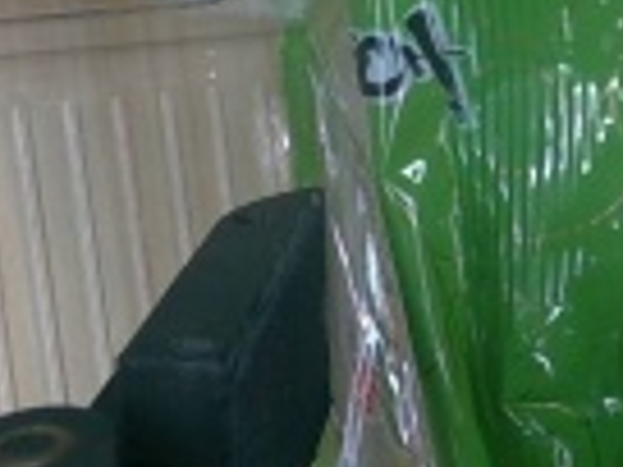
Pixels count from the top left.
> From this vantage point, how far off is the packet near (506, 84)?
3.7 in
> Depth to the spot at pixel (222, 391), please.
2.8 in
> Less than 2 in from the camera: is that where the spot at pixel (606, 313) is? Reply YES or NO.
NO
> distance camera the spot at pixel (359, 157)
3.4 in
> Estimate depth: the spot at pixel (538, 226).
3.7 in
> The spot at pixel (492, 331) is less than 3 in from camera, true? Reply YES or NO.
NO
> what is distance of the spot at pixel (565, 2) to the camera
3.6 in
